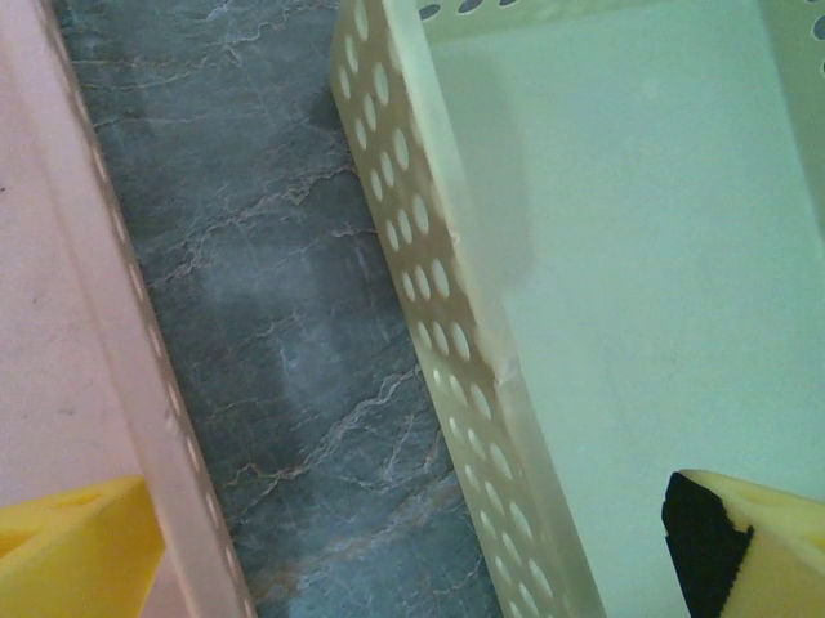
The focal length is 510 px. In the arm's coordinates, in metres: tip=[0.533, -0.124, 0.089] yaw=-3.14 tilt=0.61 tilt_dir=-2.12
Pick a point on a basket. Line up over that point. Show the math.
Basket: pixel (591, 174)
Going straight down, the gripper lands at: (340, 436)
Error right in the image ≈ 0.090 m
Error up in the image ≈ 0.089 m
Image right, in the arm's axes = (cos(yaw), sin(yaw)) = (cos(-3.14), sin(-3.14)) = (-1.000, -0.002)
Image up, in the arm's axes = (-sin(yaw), cos(yaw)) = (0.002, -1.000)
Move = error right * image right + error up * image up = 0.090 * (-1.000, -0.002) + 0.089 * (0.002, -1.000) = (-0.090, -0.089) m
Goal = tip + move = (0.533, -0.124) + (-0.090, -0.089) = (0.443, -0.213) m
Length of the move = sqrt((-0.090)^2 + (-0.089)^2) = 0.127 m
Lined up to begin with (within 0.02 m)? 0.127 >= 0.02, so no
